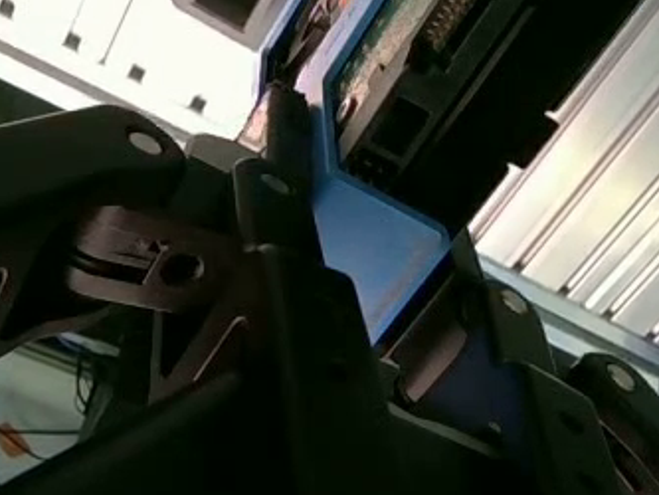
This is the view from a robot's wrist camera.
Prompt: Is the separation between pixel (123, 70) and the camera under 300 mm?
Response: no

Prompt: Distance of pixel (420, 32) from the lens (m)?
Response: 0.130 m

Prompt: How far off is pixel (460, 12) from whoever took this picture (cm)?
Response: 12.7 cm

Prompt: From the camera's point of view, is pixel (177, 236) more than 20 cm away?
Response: no

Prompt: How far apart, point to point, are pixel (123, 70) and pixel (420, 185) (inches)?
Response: 13.9 in

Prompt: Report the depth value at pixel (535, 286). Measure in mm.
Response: 538 mm

